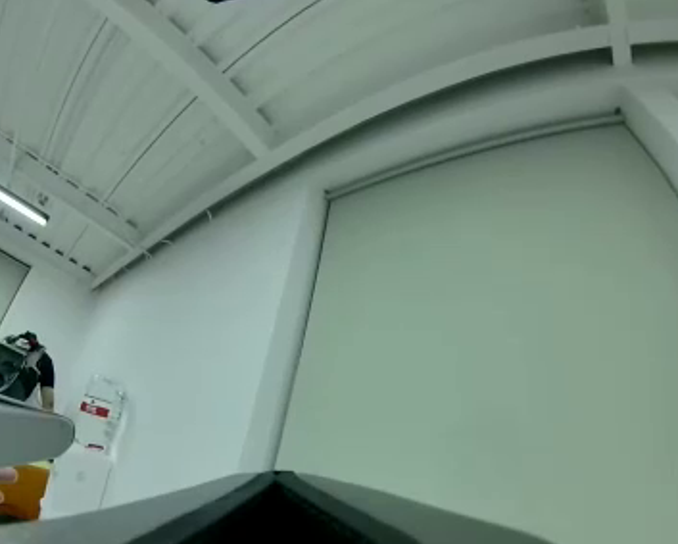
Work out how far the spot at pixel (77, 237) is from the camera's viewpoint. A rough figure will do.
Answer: 93 in
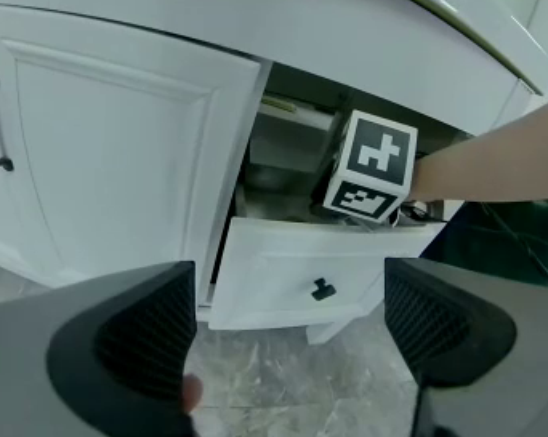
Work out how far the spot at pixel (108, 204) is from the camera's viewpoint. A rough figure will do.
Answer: 10 in
